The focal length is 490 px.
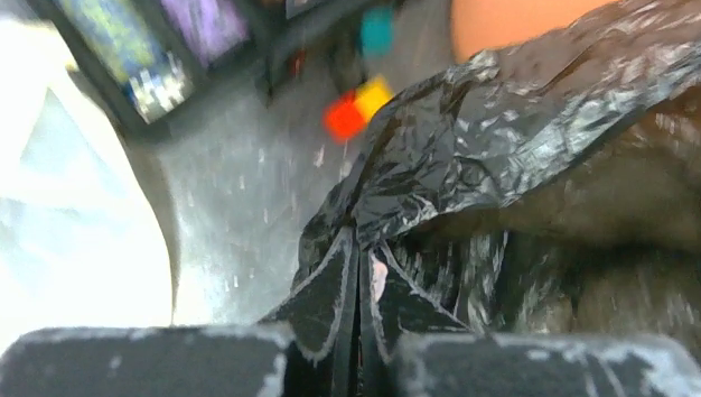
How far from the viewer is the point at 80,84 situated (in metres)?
0.30

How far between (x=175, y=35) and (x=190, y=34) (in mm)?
14

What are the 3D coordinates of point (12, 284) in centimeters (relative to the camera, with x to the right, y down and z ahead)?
(-22.1, 5.6, 32.5)

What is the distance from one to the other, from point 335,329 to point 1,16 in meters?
0.39

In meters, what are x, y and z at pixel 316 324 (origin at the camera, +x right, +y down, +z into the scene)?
(-0.005, 0.019, 0.076)

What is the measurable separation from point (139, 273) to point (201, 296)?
0.05 meters

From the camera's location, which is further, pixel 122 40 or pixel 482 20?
pixel 482 20

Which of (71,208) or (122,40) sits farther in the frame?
(71,208)

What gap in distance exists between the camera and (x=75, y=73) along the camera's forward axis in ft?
0.98

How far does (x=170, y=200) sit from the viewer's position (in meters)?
0.37

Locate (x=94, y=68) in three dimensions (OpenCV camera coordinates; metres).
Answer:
(-0.163, -0.083, 0.308)

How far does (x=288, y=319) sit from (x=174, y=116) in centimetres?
27.4

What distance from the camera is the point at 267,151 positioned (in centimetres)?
38.9

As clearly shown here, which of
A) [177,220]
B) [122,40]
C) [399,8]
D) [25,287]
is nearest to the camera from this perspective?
[122,40]

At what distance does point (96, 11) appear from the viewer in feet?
0.99

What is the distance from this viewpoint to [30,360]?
3.3 centimetres

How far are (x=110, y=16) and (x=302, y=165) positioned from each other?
0.17 metres

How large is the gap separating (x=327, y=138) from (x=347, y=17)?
4.44 inches

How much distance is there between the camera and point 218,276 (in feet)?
1.26

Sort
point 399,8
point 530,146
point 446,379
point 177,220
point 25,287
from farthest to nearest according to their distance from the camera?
point 399,8, point 177,220, point 25,287, point 530,146, point 446,379

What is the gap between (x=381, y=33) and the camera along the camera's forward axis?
382mm

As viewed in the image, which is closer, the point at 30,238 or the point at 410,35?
the point at 30,238

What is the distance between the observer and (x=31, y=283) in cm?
32.9
